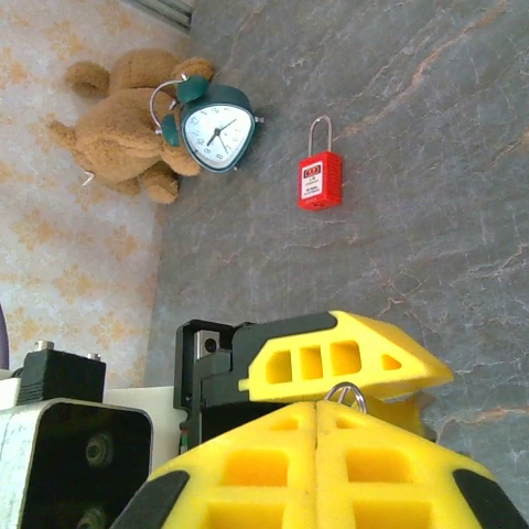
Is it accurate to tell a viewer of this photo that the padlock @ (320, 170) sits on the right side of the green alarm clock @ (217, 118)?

Yes.

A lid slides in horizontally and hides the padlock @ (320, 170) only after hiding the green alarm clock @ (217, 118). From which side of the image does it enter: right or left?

Left.

